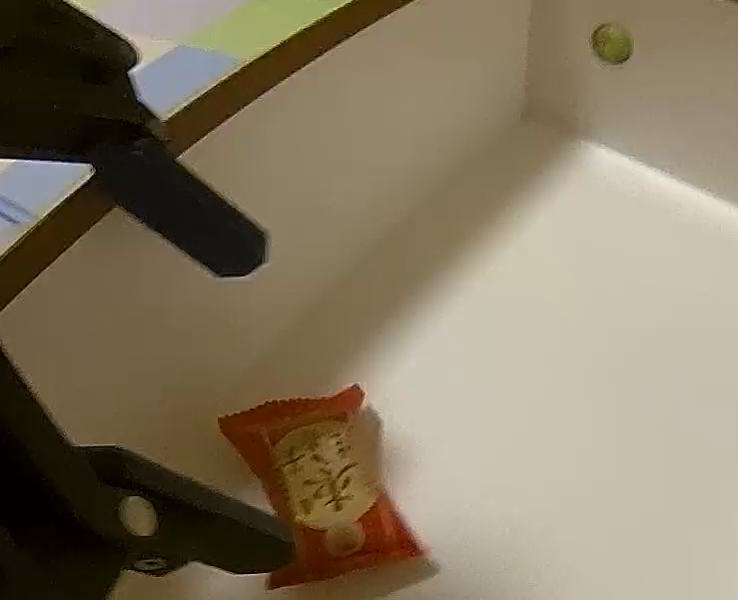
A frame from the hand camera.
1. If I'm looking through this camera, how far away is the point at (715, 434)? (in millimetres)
I'd estimate 253 millimetres.
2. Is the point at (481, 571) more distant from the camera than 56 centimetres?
No
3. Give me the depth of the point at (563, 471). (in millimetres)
About 251 millimetres from the camera.
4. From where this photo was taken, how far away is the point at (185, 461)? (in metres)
Looks like 0.268 metres.
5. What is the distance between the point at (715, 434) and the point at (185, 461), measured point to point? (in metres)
About 0.198 metres, straight-line.
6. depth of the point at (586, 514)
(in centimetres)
That's 23.9 centimetres.
